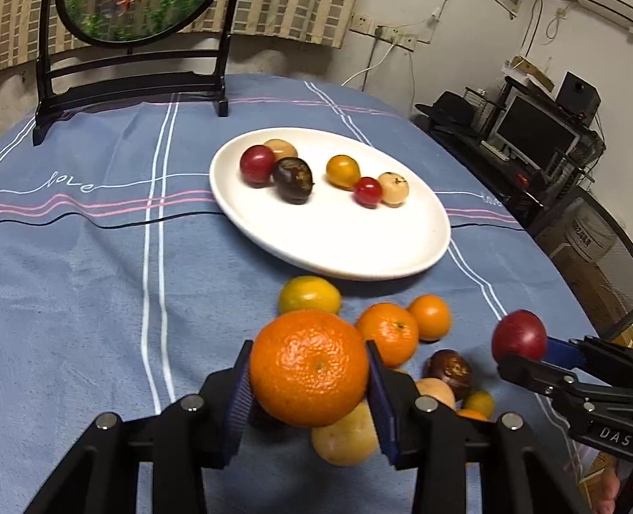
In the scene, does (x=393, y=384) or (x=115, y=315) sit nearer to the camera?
(x=393, y=384)

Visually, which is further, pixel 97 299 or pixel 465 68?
pixel 465 68

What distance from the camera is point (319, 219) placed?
0.291m

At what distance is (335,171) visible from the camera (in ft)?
1.063

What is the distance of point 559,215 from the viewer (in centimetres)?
69.8

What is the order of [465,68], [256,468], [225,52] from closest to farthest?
[256,468]
[225,52]
[465,68]

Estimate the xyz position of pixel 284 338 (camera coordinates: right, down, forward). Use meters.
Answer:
(-0.011, 0.027, 0.097)

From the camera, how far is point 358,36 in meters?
0.998

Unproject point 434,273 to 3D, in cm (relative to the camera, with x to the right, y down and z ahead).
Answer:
(11.9, 1.6, 28.2)

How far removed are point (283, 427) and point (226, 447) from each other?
101 mm

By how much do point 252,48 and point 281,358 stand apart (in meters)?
1.208

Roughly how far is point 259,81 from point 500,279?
0.616 m

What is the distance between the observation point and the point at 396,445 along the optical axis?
0.063 meters

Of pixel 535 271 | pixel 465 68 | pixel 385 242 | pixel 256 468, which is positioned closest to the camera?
pixel 256 468

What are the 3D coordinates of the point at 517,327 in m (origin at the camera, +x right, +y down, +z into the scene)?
(0.126, 0.042, 0.150)

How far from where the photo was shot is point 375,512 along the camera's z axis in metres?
0.122

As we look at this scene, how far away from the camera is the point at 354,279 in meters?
0.223

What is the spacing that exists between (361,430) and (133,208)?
0.268 metres

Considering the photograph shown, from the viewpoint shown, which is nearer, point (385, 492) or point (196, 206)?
point (385, 492)

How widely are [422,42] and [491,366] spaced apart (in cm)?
144.2

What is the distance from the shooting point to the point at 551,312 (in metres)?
0.290

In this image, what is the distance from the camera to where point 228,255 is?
23.4 centimetres

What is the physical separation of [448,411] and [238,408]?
6.4 centimetres
